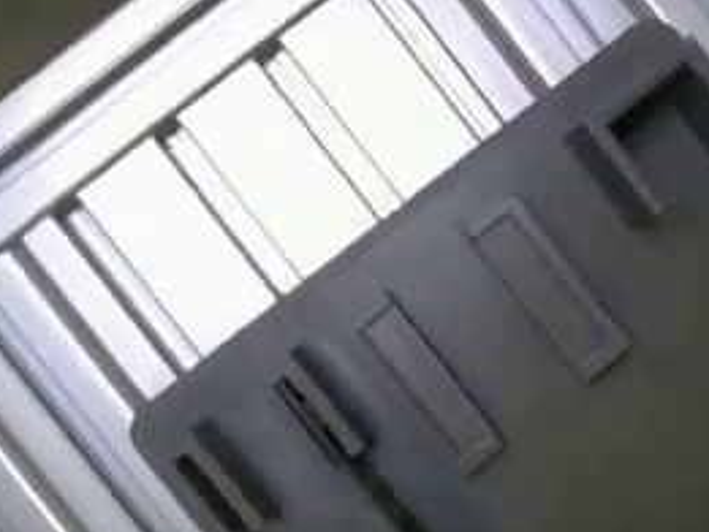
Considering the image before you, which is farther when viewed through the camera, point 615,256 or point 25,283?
point 25,283

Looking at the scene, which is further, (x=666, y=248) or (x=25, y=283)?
(x=25, y=283)

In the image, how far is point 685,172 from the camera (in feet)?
1.045

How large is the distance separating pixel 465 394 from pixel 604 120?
9.0cm

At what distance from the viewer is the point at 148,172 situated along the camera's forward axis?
34.1cm

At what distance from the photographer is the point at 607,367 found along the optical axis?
31.7cm

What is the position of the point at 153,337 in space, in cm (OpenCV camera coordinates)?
(-6.2, 2.3, 34.0)

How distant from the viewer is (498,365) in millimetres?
320

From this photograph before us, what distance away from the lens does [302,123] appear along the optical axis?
1.107ft

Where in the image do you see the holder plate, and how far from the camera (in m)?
[677,386], 0.316 m

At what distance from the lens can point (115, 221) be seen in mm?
341

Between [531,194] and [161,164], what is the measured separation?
0.115 m

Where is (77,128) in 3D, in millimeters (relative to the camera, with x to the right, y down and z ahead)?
(-86, -43, 348)

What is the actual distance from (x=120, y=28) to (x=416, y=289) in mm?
122

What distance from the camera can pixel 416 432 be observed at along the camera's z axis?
0.321m

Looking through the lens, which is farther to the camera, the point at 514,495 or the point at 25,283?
the point at 25,283

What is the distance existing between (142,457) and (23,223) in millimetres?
82

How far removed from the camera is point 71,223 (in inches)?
13.56
